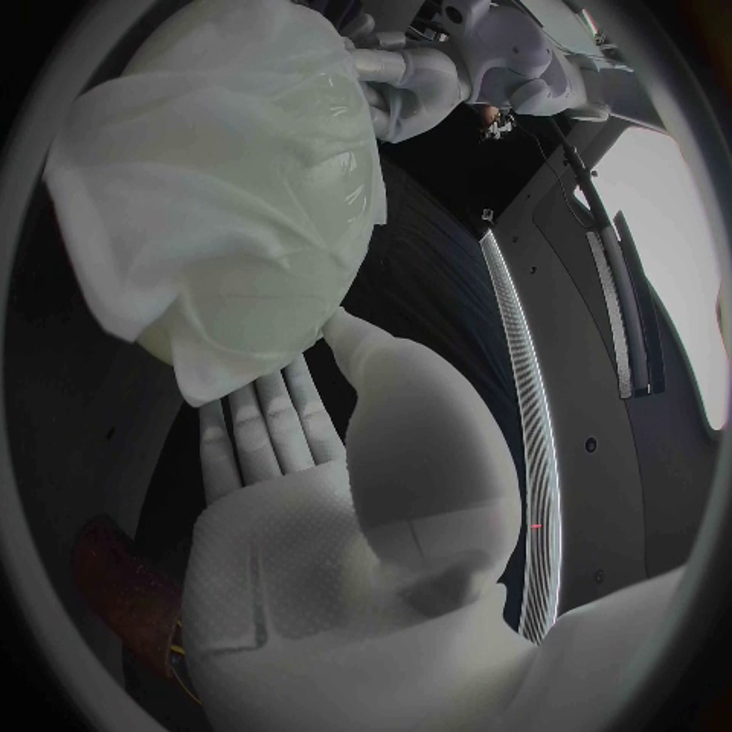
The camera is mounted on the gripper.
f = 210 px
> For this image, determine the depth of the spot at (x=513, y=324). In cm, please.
About 155.5 cm from the camera.
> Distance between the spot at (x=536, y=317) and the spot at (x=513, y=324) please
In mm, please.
Approximately 235 mm.
